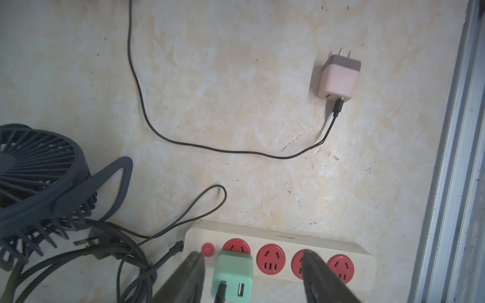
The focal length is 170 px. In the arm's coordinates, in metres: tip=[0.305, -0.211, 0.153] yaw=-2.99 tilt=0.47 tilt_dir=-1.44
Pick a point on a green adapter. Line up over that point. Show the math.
Green adapter: at (232, 275)
Spot straight below the gripper: (246, 198)
Offset right in the image ≈ -0.014 m
Offset up in the image ≈ -0.056 m
Image right, in the arm's axes = (cos(yaw), sin(yaw)) = (cos(-2.99), sin(-2.99)) = (-0.989, -0.151)
Image up, in the arm's axes = (-sin(yaw), cos(yaw)) = (0.151, -0.989)
Move = offset right · image right + offset up · image up = -0.014 · (-0.989, -0.151) + (-0.056) · (0.151, -0.989) = (0.005, 0.057) m
Target = tip + move = (0.305, -0.211) + (0.005, 0.057) = (0.310, -0.154) m
Length of the move = √(0.005² + 0.057²) = 0.057 m
Lined up before moving (within 0.02 m)? 0.057 ≥ 0.02, so no
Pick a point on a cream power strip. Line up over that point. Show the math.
Cream power strip: at (288, 237)
Spot straight below the gripper: (246, 198)
Offset right in the image ≈ 0.056 m
Offset up in the image ≈ -0.048 m
Image right, in the arm's axes = (cos(yaw), sin(yaw)) = (cos(-2.99), sin(-2.99)) = (-0.989, -0.151)
Image up, in the arm's axes = (-sin(yaw), cos(yaw)) = (0.151, -0.989)
Move = offset right · image right + offset up · image up = 0.056 · (-0.989, -0.151) + (-0.048) · (0.151, -0.989) = (-0.063, 0.039) m
Target = tip + move = (0.305, -0.211) + (-0.063, 0.039) = (0.242, -0.172) m
Length of the move = √((-0.063)² + 0.039²) = 0.074 m
Lined up before moving (within 0.02 m)? 0.074 ≥ 0.02, so no
